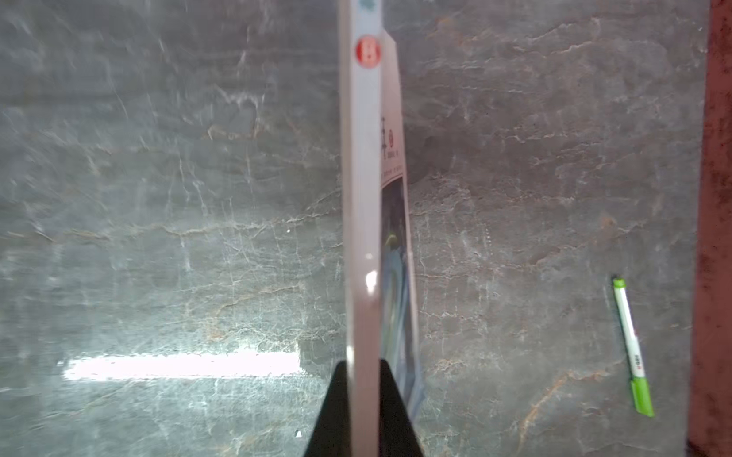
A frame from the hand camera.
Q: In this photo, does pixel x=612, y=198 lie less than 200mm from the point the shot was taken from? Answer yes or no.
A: no
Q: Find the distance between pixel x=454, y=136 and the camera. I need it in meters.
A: Maybe 0.272m.
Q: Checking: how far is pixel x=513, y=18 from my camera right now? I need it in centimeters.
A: The camera is 28.5cm from pixel x=513, y=18.
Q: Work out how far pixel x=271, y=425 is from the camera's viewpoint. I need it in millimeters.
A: Close to 235mm.
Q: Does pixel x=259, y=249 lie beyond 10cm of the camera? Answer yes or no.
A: yes
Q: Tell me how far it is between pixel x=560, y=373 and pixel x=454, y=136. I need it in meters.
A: Roughly 0.246m.
